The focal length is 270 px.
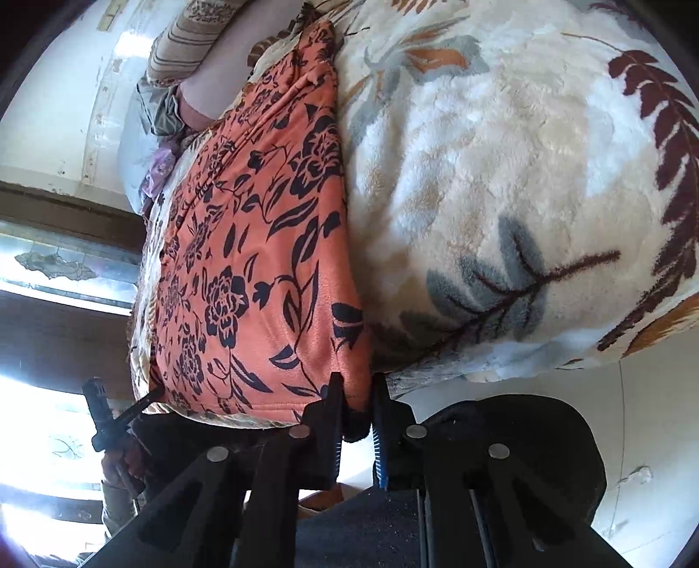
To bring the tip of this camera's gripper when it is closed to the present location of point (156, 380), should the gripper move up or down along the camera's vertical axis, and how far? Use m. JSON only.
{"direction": "down", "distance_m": 0.093}

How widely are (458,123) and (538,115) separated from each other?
0.04 meters

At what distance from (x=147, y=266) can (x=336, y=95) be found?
2.957 feet

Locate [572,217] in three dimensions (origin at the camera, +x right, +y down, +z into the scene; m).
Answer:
(0.080, -0.033, 0.070)

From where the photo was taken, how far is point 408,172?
112 millimetres

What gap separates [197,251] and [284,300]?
0.20 meters

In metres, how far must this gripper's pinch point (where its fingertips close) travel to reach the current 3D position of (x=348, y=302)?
0.04

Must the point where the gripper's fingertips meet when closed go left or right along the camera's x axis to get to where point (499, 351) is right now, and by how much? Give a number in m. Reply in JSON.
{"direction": "right", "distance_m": 0.069}

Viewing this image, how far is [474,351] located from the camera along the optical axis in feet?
0.39

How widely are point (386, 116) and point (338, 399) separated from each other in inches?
5.70

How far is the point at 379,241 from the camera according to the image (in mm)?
122

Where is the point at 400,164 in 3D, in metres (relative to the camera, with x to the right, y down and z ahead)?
(0.022, -0.069, 0.114)

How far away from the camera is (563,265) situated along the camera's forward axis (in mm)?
77

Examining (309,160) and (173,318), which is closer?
(309,160)

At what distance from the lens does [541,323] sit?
0.305 ft

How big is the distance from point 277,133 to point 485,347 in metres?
0.23

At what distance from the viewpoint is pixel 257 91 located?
0.29 m

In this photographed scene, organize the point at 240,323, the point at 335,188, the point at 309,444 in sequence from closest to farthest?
the point at 309,444
the point at 335,188
the point at 240,323

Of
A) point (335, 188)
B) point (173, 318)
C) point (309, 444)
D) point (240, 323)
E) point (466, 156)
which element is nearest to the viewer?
point (309, 444)

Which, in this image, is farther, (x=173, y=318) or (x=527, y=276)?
(x=173, y=318)

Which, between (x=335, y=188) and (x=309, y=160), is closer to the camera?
(x=335, y=188)

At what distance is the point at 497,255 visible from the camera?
9.2cm

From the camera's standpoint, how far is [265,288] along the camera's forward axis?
0.17 metres

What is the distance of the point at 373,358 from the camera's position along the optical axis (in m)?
0.14

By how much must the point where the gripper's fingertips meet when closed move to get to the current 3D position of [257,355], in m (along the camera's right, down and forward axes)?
(-0.069, -0.003, 0.048)

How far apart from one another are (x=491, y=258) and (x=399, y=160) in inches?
2.55

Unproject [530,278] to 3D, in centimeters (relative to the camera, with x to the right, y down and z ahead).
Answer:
(6.8, -1.1, 8.7)
